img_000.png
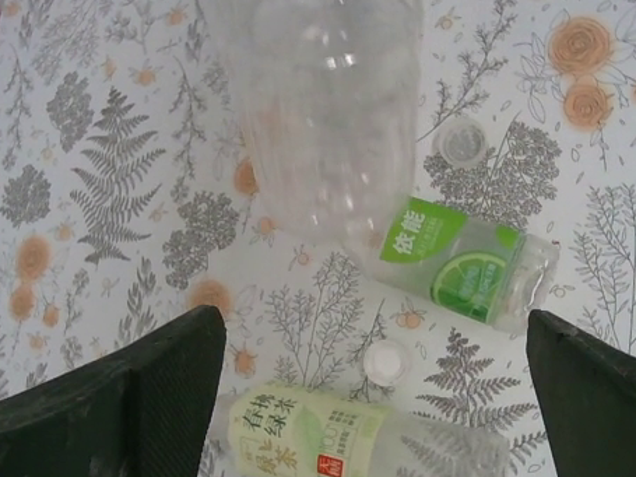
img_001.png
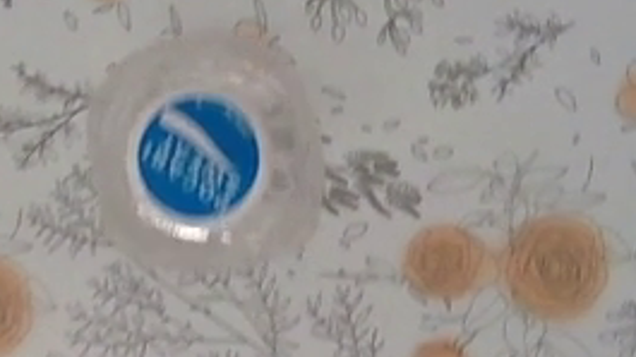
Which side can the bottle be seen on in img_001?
left

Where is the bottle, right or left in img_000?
right

